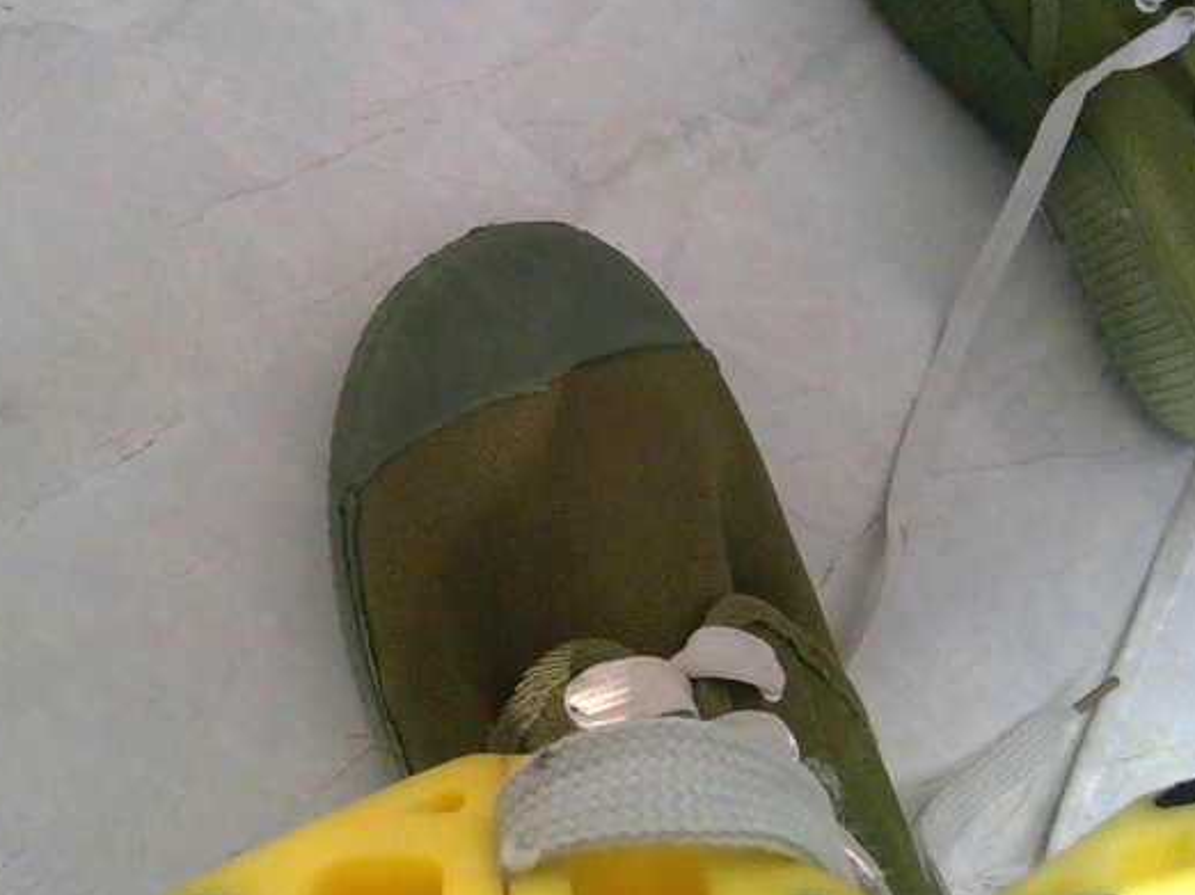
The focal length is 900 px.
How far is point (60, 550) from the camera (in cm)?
18.1
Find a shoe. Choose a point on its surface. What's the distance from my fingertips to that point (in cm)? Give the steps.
Where the fingertips would meet: at (509, 807), depth ≈ 9.3 cm
Shoe: at (557, 504), depth ≈ 17.5 cm
Forward = object depth − fingertip depth = 17.5 − 9.3 = 8.2 cm
Right of the fingertips ≈ 1.0 cm
Down from the fingertips ≈ -2.8 cm
Straight-line distance = √(forward² + right² + down²) = √(8.2² + 1.0² + (-2.8)²) = 8.7 cm
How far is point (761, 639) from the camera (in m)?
0.165
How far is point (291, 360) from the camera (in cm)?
20.7
